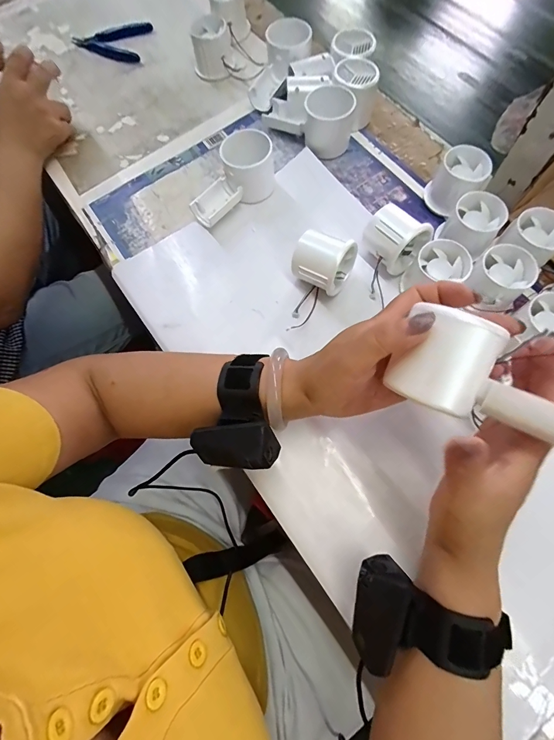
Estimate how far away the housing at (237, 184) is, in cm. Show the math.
Edge pixels: (258, 129), (207, 229)
Physical size across the line of sight ≈ 13.0 cm
Apparent size = √((258 - 207)² + (229 - 129)²) = 112 px
Focal length ≈ 350 px
Distance from the camera = focal length · physical size / apparent size = 350 · 13.0 / 112 = 40.6 cm
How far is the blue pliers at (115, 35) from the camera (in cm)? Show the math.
Edge pixels: (72, 41), (153, 27)
Physical size across the line of sight ≈ 12.7 cm
Apparent size = √((153 - 72)² + (41 - 27)²) = 82 px
Distance from the camera = focal length · physical size / apparent size = 350 · 12.7 / 82 = 54.2 cm
